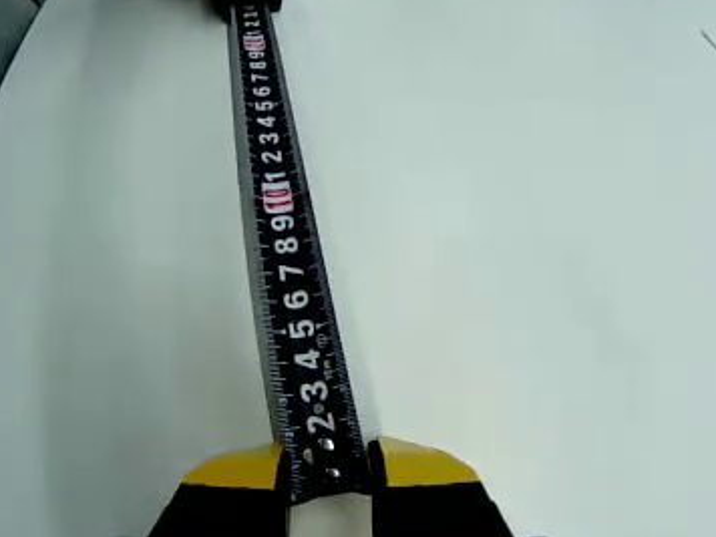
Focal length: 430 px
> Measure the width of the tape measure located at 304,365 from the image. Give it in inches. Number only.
1.0
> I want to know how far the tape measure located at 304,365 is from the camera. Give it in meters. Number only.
0.130
